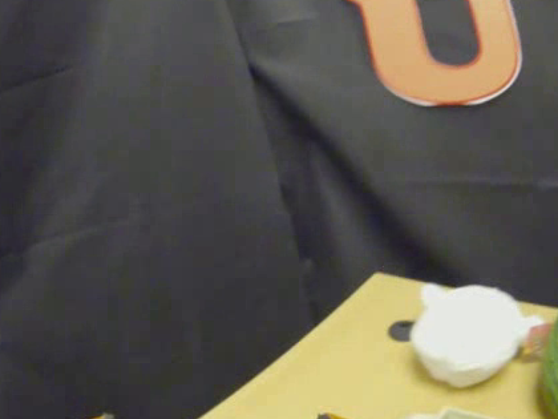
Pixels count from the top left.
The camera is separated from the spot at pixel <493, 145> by 68.5 centimetres.
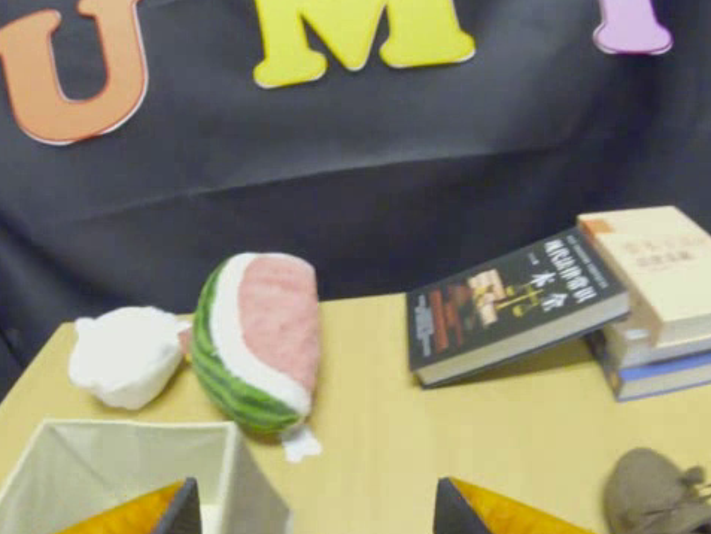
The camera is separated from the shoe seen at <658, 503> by 28.9 centimetres.
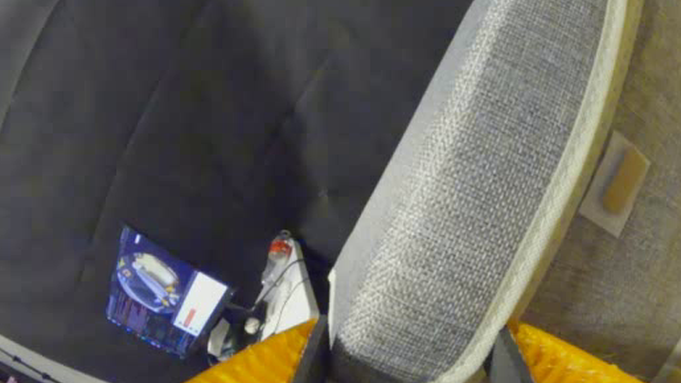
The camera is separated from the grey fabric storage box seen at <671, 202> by 15.6 centimetres.
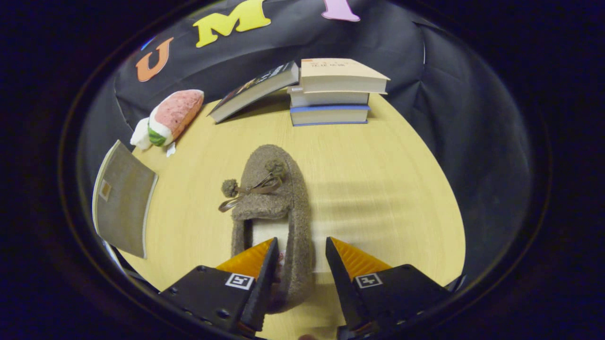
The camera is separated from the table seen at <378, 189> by 19.2 centimetres.
